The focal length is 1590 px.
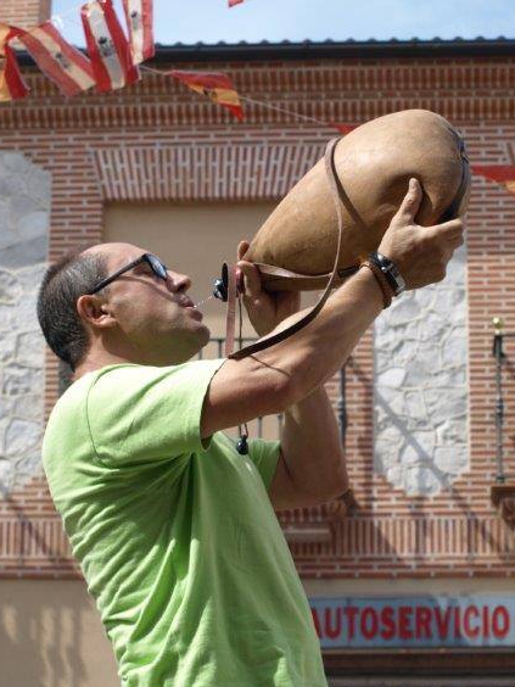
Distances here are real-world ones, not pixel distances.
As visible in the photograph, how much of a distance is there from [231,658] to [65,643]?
384 inches

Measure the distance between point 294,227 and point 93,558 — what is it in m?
0.86

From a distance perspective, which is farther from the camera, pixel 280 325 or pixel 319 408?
pixel 319 408

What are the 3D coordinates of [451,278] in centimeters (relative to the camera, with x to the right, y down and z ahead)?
(158, -53, 1299)

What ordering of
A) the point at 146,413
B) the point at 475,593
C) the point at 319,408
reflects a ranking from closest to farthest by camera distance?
the point at 146,413
the point at 319,408
the point at 475,593

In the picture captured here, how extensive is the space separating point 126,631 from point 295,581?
1.19 ft

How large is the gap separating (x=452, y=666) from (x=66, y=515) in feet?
32.0

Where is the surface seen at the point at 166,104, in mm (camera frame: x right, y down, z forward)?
(-771, -2019, 13414)

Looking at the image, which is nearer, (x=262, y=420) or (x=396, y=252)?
(x=396, y=252)

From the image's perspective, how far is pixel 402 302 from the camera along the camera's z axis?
1306 centimetres

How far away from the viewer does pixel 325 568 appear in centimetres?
1252

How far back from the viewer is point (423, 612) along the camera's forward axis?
40.8ft

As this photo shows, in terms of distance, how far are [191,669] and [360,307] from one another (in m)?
0.77

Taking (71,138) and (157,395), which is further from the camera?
(71,138)

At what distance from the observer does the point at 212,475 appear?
127 inches

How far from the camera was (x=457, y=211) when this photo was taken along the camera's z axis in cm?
336

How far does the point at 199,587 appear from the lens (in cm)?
304

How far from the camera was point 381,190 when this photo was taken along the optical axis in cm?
336

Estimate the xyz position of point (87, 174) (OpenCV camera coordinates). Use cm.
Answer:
(-143, -142, 1336)

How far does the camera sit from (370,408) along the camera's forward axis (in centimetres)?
1278

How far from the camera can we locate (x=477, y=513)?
1254 centimetres

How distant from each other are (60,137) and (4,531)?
337cm

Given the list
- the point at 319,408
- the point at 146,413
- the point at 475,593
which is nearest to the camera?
the point at 146,413
